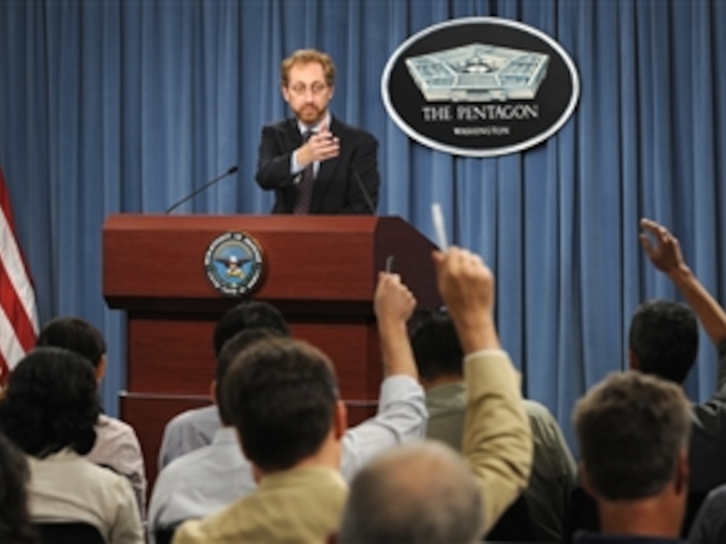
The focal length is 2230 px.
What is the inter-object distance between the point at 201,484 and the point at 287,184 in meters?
4.23

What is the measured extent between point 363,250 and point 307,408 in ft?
11.4

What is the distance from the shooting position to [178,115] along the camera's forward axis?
1220 centimetres

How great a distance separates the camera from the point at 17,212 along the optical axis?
12.5m

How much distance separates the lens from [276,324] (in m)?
5.89

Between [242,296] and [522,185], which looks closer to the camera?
[242,296]

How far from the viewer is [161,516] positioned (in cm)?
423

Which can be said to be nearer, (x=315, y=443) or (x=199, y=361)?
(x=315, y=443)

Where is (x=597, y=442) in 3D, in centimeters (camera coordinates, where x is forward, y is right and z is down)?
(345, 36, 26)

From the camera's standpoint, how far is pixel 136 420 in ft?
23.4

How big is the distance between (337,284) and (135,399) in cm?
79

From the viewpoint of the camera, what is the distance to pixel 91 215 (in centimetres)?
1245

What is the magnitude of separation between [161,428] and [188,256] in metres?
0.56

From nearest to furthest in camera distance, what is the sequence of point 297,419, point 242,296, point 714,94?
point 297,419 < point 242,296 < point 714,94

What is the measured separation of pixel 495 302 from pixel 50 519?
23.7ft

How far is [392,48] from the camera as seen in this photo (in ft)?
38.9

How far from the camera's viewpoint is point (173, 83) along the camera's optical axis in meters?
12.2

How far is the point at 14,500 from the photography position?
359 cm

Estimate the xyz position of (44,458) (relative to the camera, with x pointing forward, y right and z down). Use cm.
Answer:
(492, -70, 41)

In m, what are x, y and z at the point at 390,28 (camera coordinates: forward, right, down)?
(11.83, 0.14, -1.29)

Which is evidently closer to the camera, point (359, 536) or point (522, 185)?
point (359, 536)

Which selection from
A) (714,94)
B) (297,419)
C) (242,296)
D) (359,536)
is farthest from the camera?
(714,94)

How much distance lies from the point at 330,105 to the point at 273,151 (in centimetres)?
307
